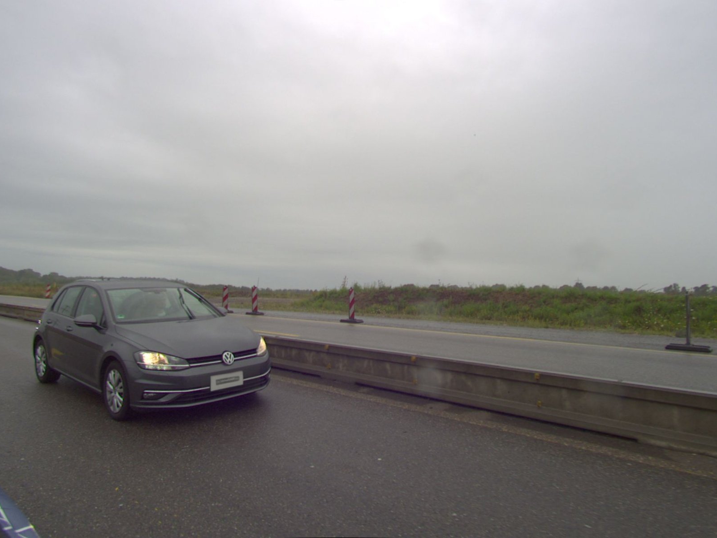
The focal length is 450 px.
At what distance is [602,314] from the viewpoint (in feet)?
59.8

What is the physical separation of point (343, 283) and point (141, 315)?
2594 cm

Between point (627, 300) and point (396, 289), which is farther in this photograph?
point (396, 289)

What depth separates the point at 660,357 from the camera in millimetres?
8793

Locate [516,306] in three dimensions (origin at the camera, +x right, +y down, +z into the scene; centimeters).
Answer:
(719, 166, 2072)

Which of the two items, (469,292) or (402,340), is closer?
(402,340)

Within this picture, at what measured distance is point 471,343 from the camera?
10614 mm

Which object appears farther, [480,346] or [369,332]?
[369,332]

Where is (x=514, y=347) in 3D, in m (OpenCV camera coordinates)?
(3.39, 1.67, 9.88)

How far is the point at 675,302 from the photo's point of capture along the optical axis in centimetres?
1738

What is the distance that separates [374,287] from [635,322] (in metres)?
15.6

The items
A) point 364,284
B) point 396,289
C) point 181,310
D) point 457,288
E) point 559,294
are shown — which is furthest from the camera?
point 364,284

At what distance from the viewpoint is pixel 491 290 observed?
23.2 metres

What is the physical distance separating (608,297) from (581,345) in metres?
10.3

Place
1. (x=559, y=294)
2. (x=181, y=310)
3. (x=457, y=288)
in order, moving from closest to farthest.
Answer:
(x=181, y=310) → (x=559, y=294) → (x=457, y=288)

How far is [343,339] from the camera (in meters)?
11.1

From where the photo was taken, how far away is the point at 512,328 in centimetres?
1488

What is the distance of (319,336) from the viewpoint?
456 inches

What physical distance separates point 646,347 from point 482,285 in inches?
522

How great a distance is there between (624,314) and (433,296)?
9.01 metres

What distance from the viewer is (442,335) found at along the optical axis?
12377 mm

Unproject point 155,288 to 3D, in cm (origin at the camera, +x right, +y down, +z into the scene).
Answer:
(-311, 29, 673)

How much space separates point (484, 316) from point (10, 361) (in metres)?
17.2
